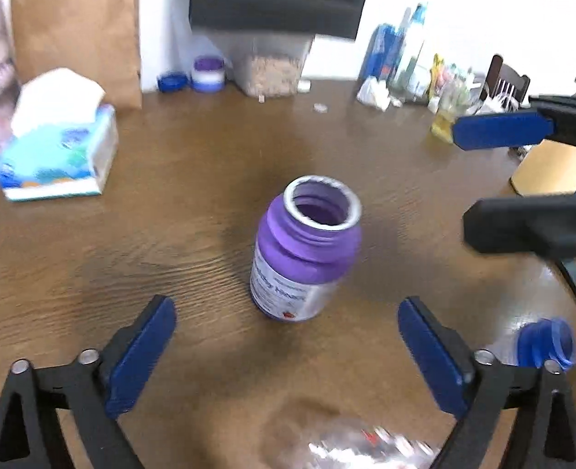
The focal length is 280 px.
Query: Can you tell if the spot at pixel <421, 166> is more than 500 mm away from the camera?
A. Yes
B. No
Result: B
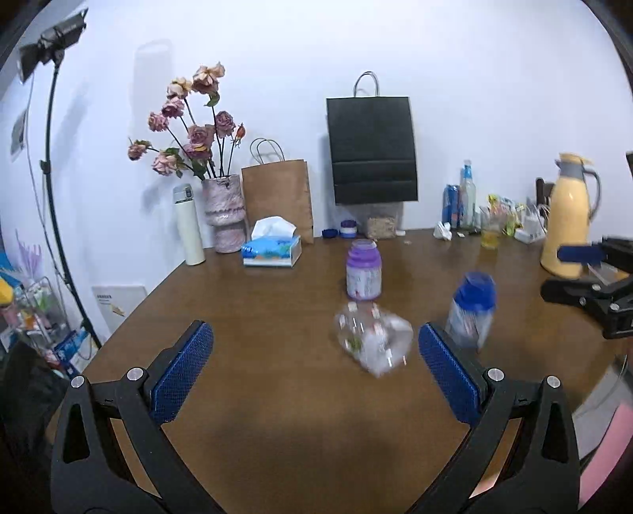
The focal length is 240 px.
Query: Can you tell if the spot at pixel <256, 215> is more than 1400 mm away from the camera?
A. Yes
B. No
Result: B
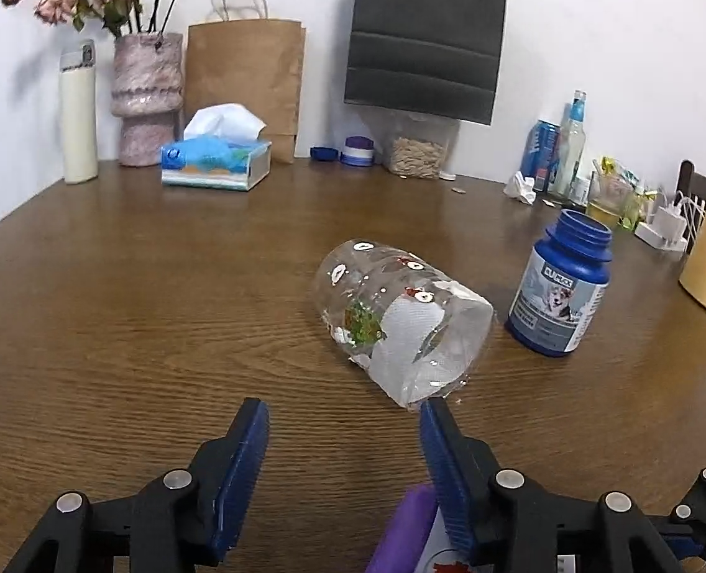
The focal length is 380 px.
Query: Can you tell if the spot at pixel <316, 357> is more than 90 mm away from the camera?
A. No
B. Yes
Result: B
